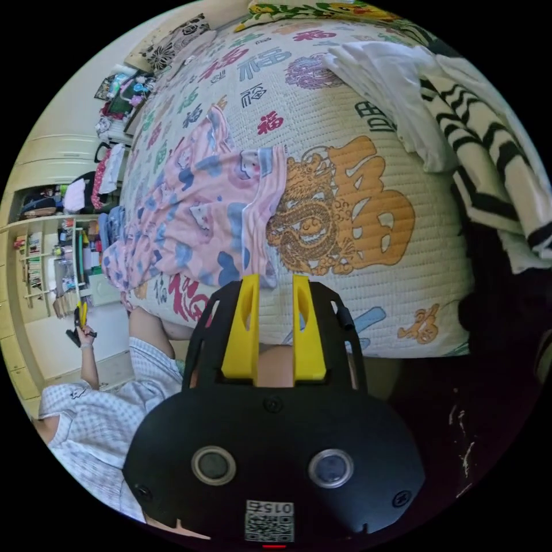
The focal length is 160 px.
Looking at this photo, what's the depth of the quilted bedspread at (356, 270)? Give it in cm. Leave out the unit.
19.8
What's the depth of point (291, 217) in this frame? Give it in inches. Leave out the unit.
8.9
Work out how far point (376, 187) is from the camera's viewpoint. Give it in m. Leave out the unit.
0.168
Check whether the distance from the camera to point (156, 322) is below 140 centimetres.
yes
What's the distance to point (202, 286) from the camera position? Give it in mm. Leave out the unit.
337
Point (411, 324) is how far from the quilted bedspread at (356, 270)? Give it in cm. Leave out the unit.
11.2
